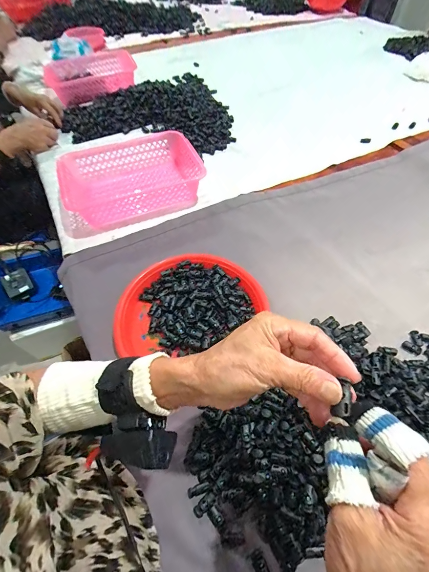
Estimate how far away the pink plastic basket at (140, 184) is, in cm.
67.5
